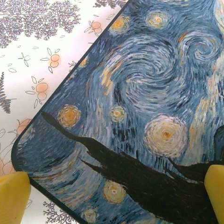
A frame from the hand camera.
<question>Estimate how far the box at (151, 94) sits to the left or right of the gripper tips.</question>
<answer>Right: 2.1cm.</answer>
<question>How far ahead, along the approach direction, is the box at (151, 94) from the gripper fingers?</question>
<answer>4.0cm.</answer>
<question>Find the gripper-frame vertical offset from the pointing axis to the box at (151, 94).</question>
<answer>Up: 3.2cm.</answer>
